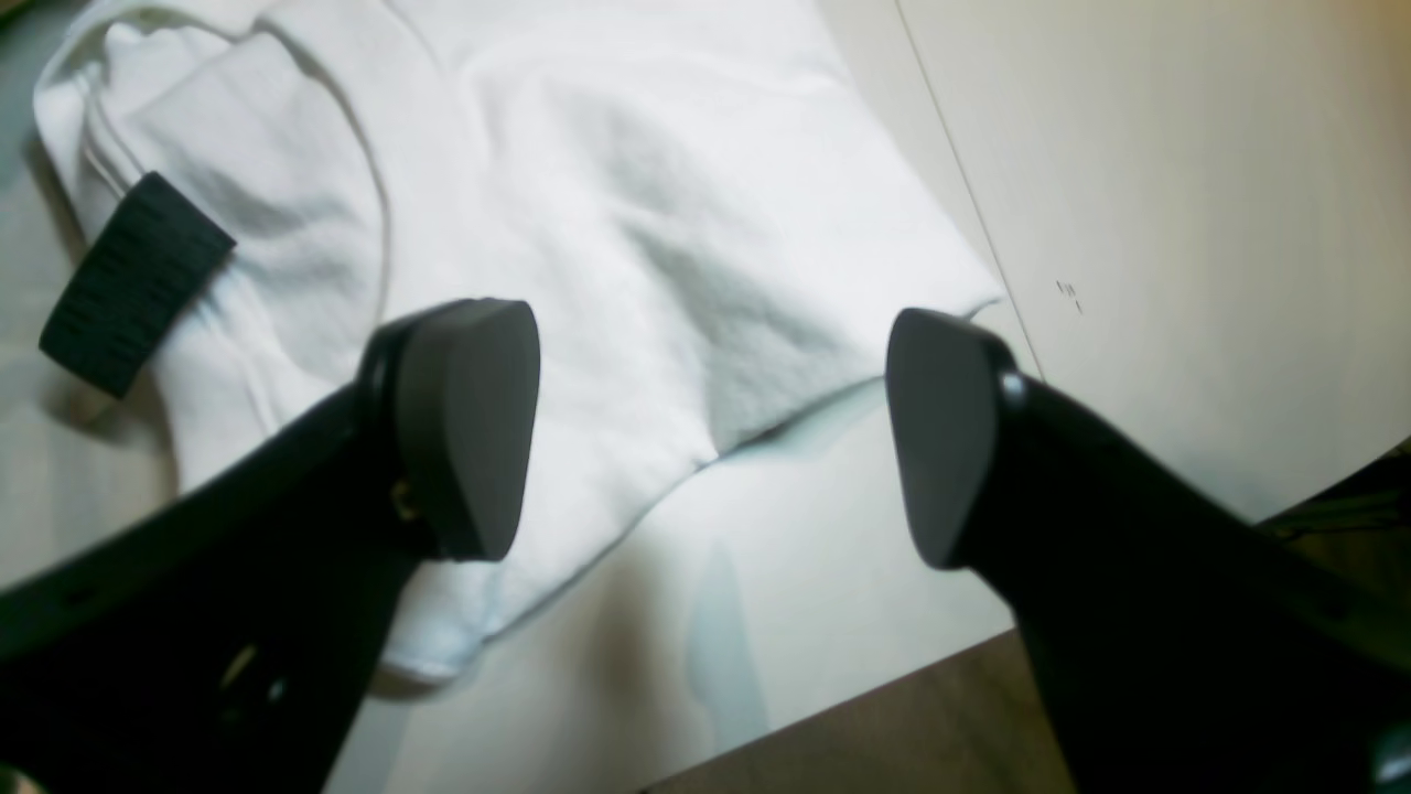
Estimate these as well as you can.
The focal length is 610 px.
Actual length of the black neck tag @ (131,280), please.
A. 0.045 meters
B. 0.023 meters
A
I want the one farther from the camera, the shirt @ (617,221) or the black neck tag @ (131,280).
A. the black neck tag
B. the shirt
B
